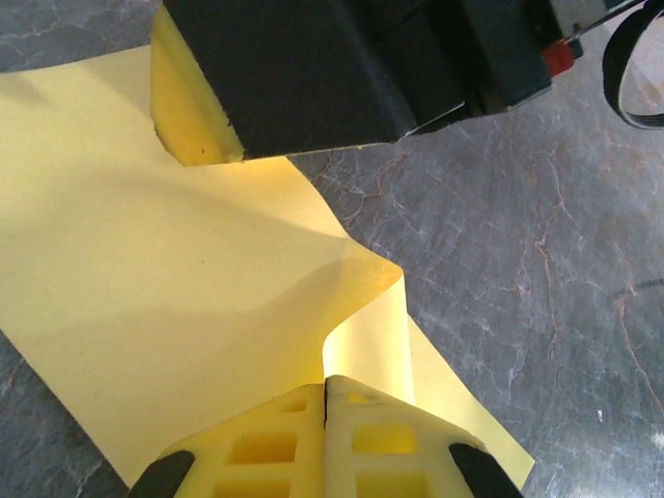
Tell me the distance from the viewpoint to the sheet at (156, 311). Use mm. 107 millimeters, roughly.
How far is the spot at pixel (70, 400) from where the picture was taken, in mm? I'd estimate 91 millimeters.
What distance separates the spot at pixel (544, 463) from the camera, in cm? About 15.4 centimeters.
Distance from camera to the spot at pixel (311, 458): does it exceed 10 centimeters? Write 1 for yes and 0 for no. 0
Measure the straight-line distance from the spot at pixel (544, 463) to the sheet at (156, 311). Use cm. It's about 15.1 centimeters.
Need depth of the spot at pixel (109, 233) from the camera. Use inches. Looks like 4.3 inches.
